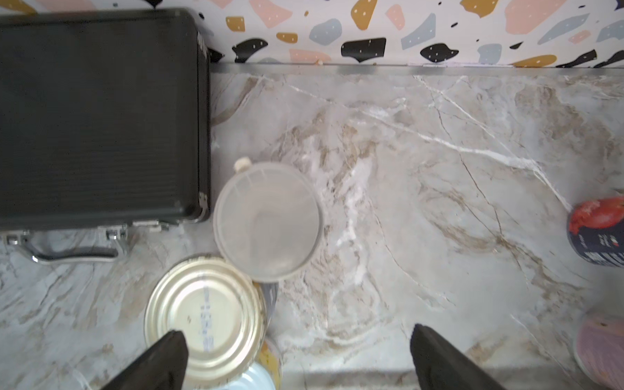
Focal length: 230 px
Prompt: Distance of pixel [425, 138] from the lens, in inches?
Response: Estimated at 12 in.

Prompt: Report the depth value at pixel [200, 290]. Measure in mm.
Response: The camera is 156 mm from pixel [200, 290].

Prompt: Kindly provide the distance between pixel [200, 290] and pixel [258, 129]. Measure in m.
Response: ~0.20 m

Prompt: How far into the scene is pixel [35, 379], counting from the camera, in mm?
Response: 231 mm, roughly.

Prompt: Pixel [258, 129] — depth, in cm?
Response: 29 cm from the camera.

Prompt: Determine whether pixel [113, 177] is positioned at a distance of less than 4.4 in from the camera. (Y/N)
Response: N

